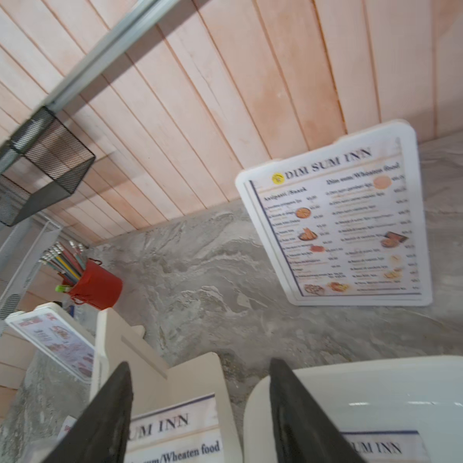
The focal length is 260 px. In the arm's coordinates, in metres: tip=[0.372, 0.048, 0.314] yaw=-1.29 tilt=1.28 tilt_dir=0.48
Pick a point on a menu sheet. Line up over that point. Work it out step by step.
Menu sheet: at (335, 205)
Spot straight below the gripper: (364, 452)
Gap right in the picture ~ 0.070 m (as if seen from straight overhead; perspective puts the point's pixel left of the landing spot)
Gap up in the picture ~ 0.182 m
Picture right, in the arm's axes = (cos(yaw), sin(yaw)) = (cos(-1.29), sin(-1.29)) = (0.277, -0.961)
Picture up, in the arm's axes = (-sin(yaw), cos(yaw)) = (0.961, 0.277)
Move = gap right * picture right + gap up * picture up = 0.070 * (0.277, -0.961) + 0.182 * (0.961, 0.277) = (0.194, -0.017) m
New position = tip + move = (0.372, 0.048) + (0.194, -0.017) = (0.566, 0.031) m
Length of the move = sqrt(0.194**2 + (-0.017)**2) = 0.195 m
Lined up already (within 0.02 m)? 0.195 >= 0.02, so no
